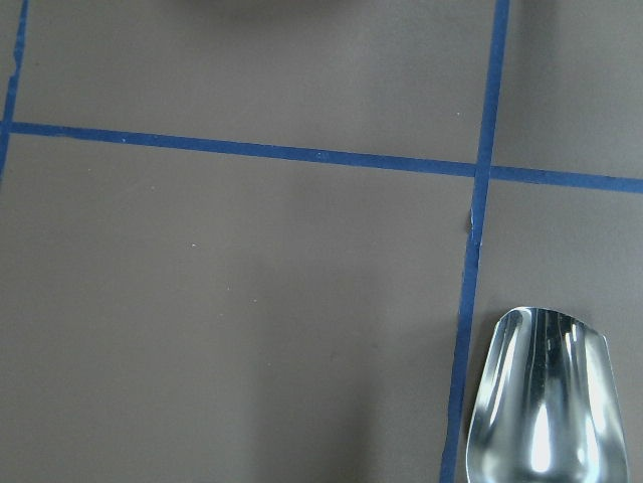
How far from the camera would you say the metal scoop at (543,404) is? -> 0.311 m.
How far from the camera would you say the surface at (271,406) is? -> 0.353 m.
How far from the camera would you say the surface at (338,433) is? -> 0.345 m.
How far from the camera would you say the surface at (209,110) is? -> 0.376 m.
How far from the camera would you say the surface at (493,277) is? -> 0.336 m.
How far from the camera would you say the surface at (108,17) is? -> 0.395 m.
